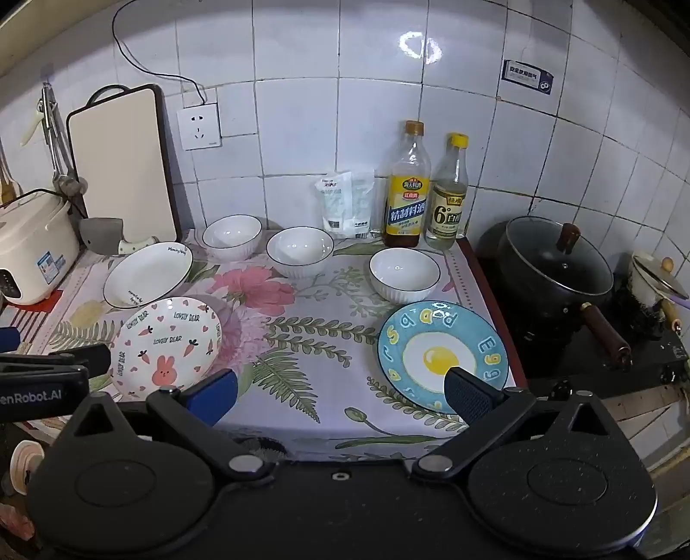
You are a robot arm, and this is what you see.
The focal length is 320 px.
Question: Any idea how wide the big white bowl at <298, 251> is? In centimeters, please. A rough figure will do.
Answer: 12

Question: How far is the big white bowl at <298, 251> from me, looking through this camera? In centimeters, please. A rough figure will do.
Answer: 60

